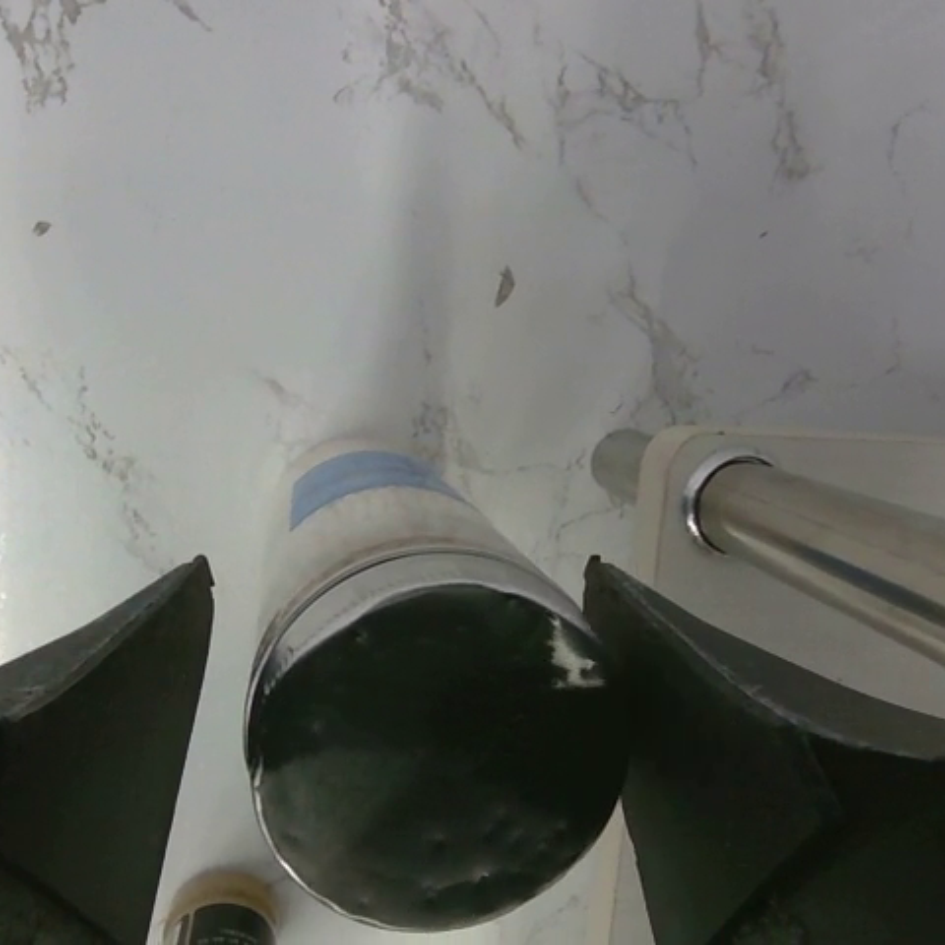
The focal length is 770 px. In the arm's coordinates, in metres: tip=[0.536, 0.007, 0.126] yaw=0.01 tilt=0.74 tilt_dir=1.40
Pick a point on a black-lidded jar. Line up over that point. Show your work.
Black-lidded jar: pixel (219, 906)
Going straight down, the gripper lands at: (396, 581)
Gap right in the image ≈ -0.046 m
Gap up in the image ≈ -0.140 m
Image right, in the arm's axes = (cos(yaw), sin(yaw)) = (cos(0.01), sin(0.01)) = (1.000, 0.010)
Image up, in the arm's axes = (-sin(yaw), cos(yaw)) = (-0.010, 1.000)
Move = gap right × image right + gap up × image up = -0.046 × (1.000, 0.010) + (-0.140) × (-0.010, 1.000) = (-0.045, -0.140) m
Goal = tip + move = (0.536, 0.007) + (-0.045, -0.140) = (0.491, -0.133) m
Length of the move = √((-0.045)² + (-0.140)²) = 0.147 m
Lined up to begin with (within 0.02 m)? 0.147 ≥ 0.02, so no
